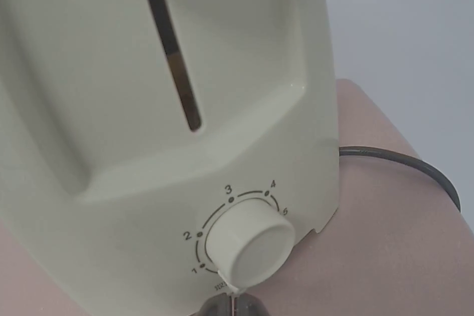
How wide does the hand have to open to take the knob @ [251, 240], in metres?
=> approx. 0.027m
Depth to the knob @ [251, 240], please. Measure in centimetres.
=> approx. 7.6cm
